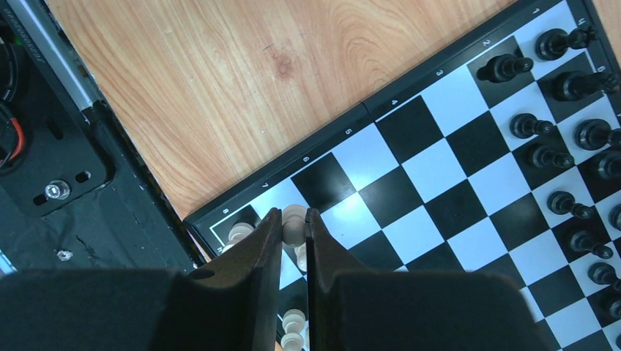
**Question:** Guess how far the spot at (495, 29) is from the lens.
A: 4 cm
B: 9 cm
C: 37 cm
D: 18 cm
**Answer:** D

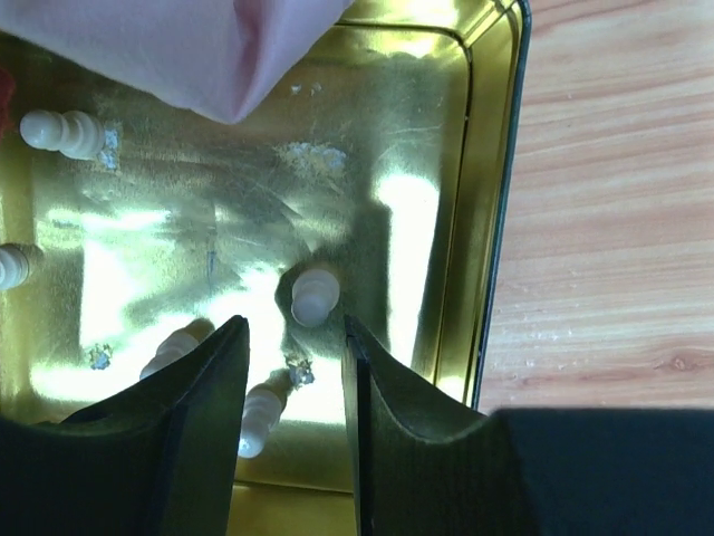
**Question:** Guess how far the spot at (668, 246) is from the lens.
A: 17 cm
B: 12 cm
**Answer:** A

